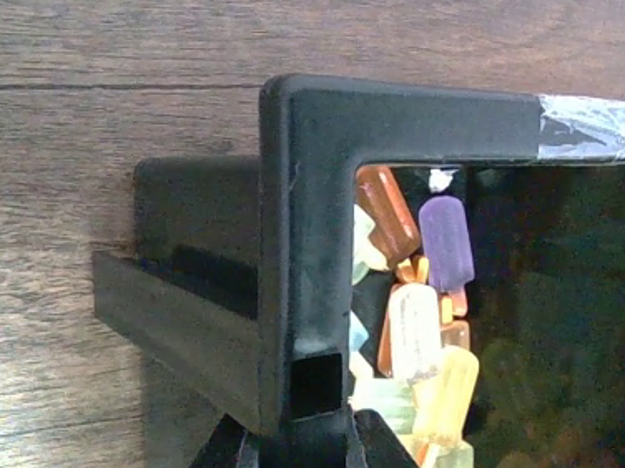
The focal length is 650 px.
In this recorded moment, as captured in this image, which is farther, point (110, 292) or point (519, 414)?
point (519, 414)

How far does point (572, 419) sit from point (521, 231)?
5.1cm

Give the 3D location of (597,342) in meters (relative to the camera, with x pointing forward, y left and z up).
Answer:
(0.165, -0.072, -0.027)

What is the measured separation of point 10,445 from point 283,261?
0.091 meters

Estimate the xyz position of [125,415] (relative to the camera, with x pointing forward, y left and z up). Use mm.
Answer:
(145, 42, -40)

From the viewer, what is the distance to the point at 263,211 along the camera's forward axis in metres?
0.075

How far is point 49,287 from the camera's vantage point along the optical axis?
0.133m

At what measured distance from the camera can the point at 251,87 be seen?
0.507ft

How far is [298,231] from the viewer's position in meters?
0.074

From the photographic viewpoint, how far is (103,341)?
14.0cm

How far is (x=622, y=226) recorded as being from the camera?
156 mm

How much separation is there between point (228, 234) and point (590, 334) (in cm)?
10.8

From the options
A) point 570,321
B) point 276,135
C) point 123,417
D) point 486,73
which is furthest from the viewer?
point 486,73

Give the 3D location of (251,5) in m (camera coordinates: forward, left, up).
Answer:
(0.152, 0.014, 0.054)

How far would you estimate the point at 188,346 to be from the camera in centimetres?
10.2

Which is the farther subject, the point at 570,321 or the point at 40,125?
the point at 570,321

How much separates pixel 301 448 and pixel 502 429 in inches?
5.03

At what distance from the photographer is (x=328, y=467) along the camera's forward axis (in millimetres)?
81

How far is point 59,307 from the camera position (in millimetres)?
135

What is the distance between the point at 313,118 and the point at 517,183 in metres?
0.115

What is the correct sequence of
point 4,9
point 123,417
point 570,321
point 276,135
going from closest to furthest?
point 276,135, point 4,9, point 123,417, point 570,321

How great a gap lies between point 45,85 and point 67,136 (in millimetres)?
11

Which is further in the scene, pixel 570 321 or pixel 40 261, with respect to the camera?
pixel 570 321
